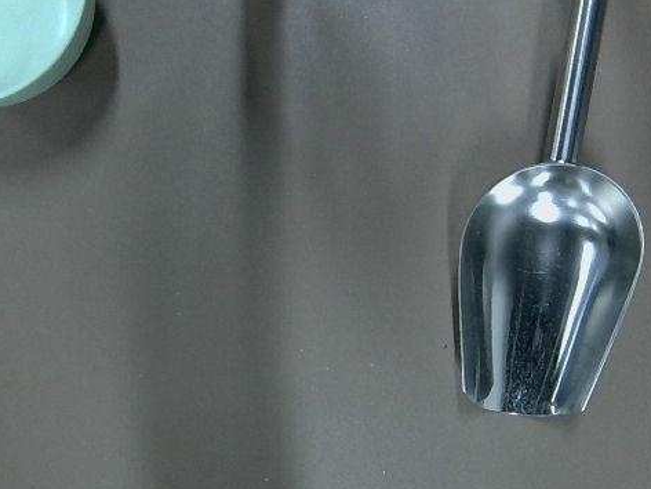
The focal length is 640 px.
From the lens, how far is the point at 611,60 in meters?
0.383

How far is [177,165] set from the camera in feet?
1.280

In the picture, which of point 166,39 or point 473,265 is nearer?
point 473,265

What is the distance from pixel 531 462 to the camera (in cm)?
37.3

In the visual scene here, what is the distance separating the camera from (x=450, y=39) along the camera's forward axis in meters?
0.388

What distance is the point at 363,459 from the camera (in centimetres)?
37.7

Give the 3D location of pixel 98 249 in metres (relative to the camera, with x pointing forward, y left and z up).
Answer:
(0.389, 0.138, -0.003)

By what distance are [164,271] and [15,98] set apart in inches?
4.93

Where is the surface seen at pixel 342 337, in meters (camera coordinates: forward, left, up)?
(0.381, -0.010, -0.056)

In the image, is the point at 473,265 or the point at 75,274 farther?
the point at 75,274

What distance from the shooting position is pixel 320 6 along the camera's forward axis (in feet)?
1.286

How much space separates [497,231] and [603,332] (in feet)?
0.261

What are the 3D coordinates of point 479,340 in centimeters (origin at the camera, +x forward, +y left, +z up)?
(36.0, -8.7, -5.4)

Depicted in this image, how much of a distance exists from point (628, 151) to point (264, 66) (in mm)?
224

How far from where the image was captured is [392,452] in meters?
0.377

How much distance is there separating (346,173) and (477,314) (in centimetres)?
11.3

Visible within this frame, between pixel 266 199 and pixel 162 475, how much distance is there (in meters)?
0.178

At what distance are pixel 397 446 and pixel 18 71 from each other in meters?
0.322

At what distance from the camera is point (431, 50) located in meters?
0.388

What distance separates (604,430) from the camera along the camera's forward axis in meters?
0.372
